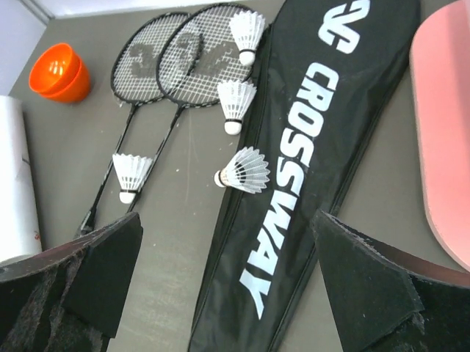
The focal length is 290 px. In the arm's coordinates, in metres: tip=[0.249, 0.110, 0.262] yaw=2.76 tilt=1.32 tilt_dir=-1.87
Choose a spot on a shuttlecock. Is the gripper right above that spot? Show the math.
Shuttlecock: pixel (245, 174)
Going straight down, the gripper lands at: (285, 270)
Offset right in the image ≈ -0.045 m
Offset up in the image ≈ 0.128 m
Image right, in the arm's axes = (cos(yaw), sin(yaw)) = (cos(2.76), sin(2.76)) = (-0.928, 0.372)
Image up, in the arm's axes = (-sin(yaw), cos(yaw)) = (-0.372, -0.928)
Move = offset right * image right + offset up * image up = -0.045 * (-0.928, 0.372) + 0.128 * (-0.372, -0.928) = (-0.006, -0.136) m
Target = tip + move = (0.249, 0.110) + (-0.006, -0.136) = (0.243, -0.026) m
Length of the move = sqrt((-0.006)^2 + (-0.136)^2) = 0.136 m
Lined up (within 0.02 m)? 0.136 >= 0.02, so no
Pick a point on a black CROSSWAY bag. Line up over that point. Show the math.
Black CROSSWAY bag: pixel (332, 62)
Going straight down, the gripper lands at: (285, 270)
Offset right in the image ≈ 0.095 m
Offset up in the image ≈ 0.306 m
Image right, in the arm's axes = (cos(yaw), sin(yaw)) = (cos(2.76), sin(2.76)) = (-0.928, 0.372)
Image up, in the arm's axes = (-sin(yaw), cos(yaw)) = (-0.372, -0.928)
Move = offset right * image right + offset up * image up = 0.095 * (-0.928, 0.372) + 0.306 * (-0.372, -0.928) = (-0.202, -0.249) m
Target = tip + move = (0.249, 0.110) + (-0.202, -0.249) = (0.047, -0.139) m
Length of the move = sqrt((-0.202)^2 + (-0.249)^2) = 0.321 m
Lined up already (within 0.02 m)? 0.321 >= 0.02, so no
